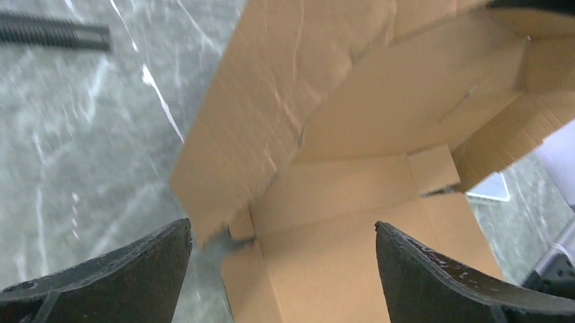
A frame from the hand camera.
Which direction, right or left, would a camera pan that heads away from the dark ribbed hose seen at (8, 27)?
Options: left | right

right

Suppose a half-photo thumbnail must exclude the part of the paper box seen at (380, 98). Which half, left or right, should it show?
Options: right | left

left

